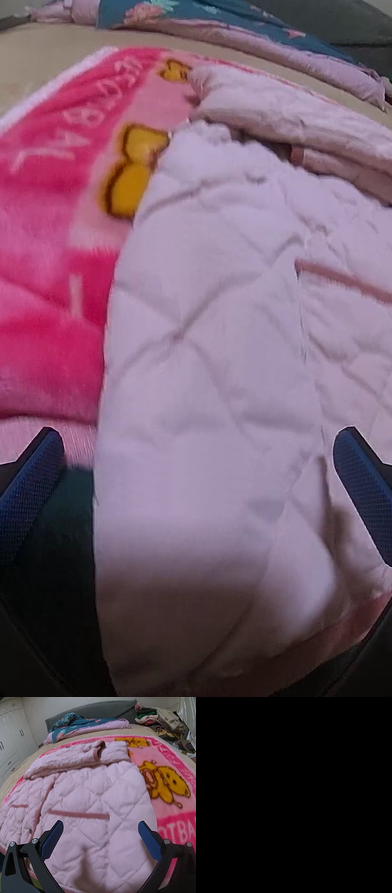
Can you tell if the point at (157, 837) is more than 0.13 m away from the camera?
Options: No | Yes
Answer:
No
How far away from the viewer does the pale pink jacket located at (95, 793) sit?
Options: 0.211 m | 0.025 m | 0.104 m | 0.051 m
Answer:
0.211 m
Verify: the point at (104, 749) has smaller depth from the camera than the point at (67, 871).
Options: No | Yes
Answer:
No
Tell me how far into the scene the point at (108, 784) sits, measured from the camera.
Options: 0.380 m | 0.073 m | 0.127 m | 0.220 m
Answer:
0.220 m
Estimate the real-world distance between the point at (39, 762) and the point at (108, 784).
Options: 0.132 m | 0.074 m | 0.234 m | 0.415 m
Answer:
0.415 m
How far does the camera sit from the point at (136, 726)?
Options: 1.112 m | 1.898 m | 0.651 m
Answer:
1.112 m
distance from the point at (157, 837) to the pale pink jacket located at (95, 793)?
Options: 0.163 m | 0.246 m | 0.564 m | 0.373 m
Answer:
0.163 m
